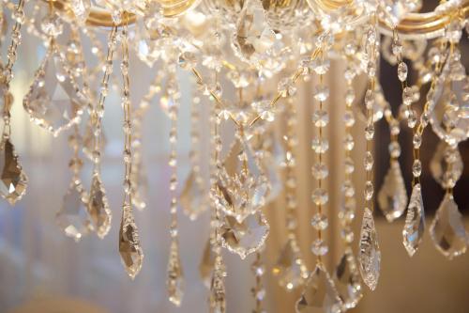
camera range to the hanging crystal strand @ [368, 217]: 63.6 centimetres
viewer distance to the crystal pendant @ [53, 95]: 63.2 centimetres
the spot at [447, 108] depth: 65.7 centimetres
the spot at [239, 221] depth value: 61.1 centimetres
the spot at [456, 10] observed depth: 66.1 centimetres
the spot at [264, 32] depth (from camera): 59.3 centimetres
